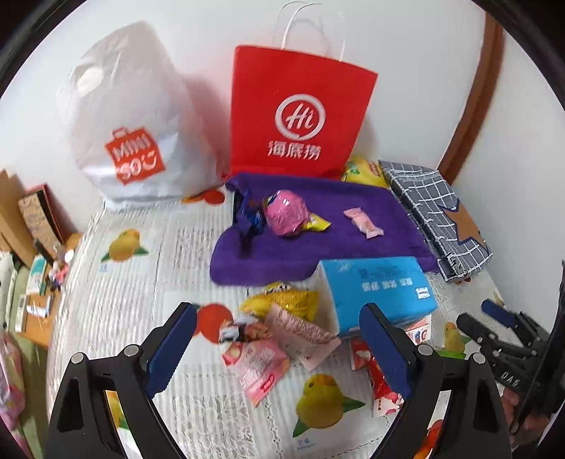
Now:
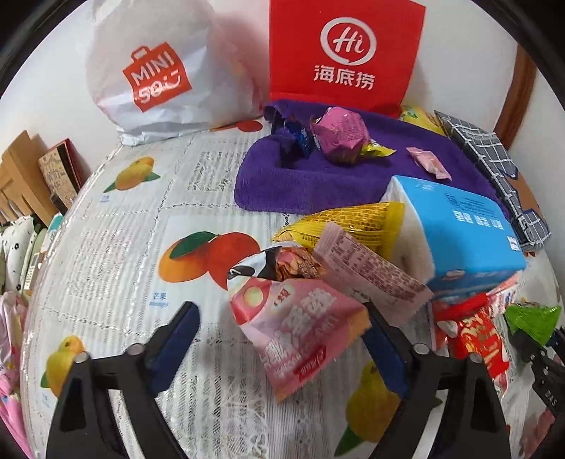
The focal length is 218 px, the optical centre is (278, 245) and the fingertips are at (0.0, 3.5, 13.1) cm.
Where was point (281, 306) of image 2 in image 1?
[249, 357]
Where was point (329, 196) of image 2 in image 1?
[277, 273]
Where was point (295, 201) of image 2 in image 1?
[253, 279]
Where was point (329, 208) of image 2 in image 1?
[277, 282]
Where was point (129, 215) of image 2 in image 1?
[129, 287]
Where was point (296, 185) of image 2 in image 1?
[253, 270]
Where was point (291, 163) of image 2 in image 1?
[249, 241]
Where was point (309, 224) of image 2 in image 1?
[262, 301]
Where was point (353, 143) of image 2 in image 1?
[295, 226]
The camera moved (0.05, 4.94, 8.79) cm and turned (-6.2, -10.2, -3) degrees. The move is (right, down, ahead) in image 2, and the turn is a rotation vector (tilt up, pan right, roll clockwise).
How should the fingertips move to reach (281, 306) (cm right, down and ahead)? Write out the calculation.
Same point in image 1: (249, 357)
Lens distortion: too large to triangulate
Depth by eye ~ 8.8 cm
Right of the camera = (x - centre x) * depth / focal length = (281 - 278) * 8.8 / 218 = 0.1 cm
Down from the camera = (y - centre y) * depth / focal length = (306 - 245) * 8.8 / 218 = 2.5 cm
From the fingertips = (right, down, depth) - fingertips = (0.1, 2.5, 8.8) - (0.0, 3.5, 13.1) = (0.1, -1.0, -4.3) cm
Between the fingers? no
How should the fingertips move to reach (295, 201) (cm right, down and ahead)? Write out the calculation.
Same point in image 1: (253, 279)
Lens distortion: small
Without the rotation = (253, 279) rotated by (6.2, 10.2, 3) degrees = (291, 255)
Parallax in y = 255 - 201 = 54 px
Pixels from centre = 255 - 245 = 10 px
Depth = (focal length * move down - pixels from centre * move ahead) / parallax = (218 * 4.94 - 10 * 8.79) / 54 = (1076.92 - 87.9) / 54 = 989.02 / 54 = 18.3 cm
Right of the camera = (x - centre x) * depth / focal length = (295 - 278) * 18.3 / 218 = 1.4 cm
Down from the camera = (y - centre y) * depth / focal length = (201 - 245) * 18.3 / 218 = -3.7 cm
From the fingertips = (right, down, depth) - fingertips = (1.4, -3.7, 18.3) - (0.0, 3.5, 13.1) = (1.4, -7.2, 5.2) cm
Between the fingers? no
